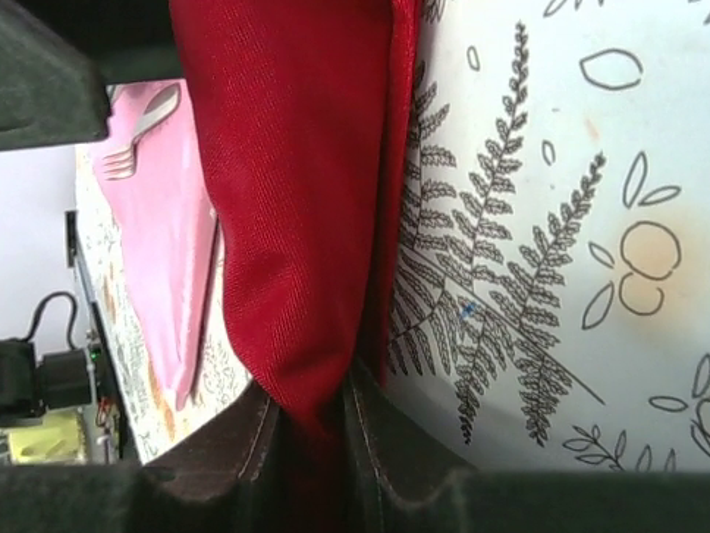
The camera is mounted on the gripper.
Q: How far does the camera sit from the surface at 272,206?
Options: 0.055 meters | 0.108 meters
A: 0.108 meters
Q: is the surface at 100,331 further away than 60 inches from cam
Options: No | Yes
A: No
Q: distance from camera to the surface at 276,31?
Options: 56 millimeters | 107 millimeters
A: 107 millimeters
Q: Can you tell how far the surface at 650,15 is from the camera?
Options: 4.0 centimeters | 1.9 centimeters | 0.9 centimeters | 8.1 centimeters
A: 8.1 centimeters
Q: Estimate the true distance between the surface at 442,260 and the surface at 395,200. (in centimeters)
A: 1.7 centimeters.
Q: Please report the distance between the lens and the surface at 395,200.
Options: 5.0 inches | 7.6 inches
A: 5.0 inches
